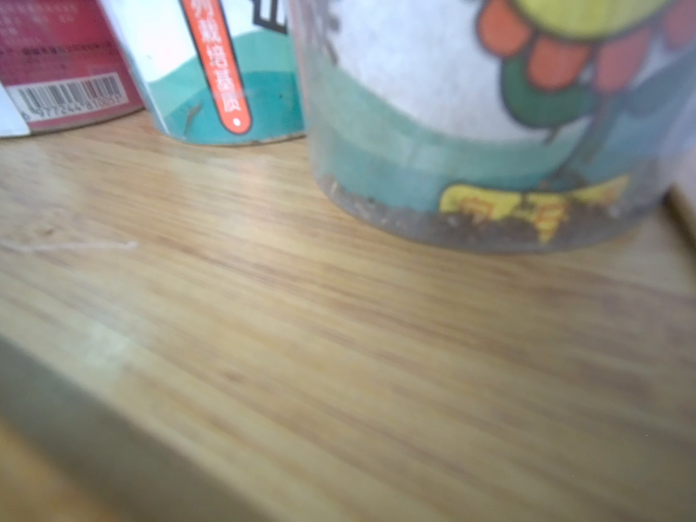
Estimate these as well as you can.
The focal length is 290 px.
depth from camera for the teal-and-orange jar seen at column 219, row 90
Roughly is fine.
0.08 metres

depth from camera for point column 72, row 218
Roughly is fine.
0.07 metres

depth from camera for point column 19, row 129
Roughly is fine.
0.11 metres

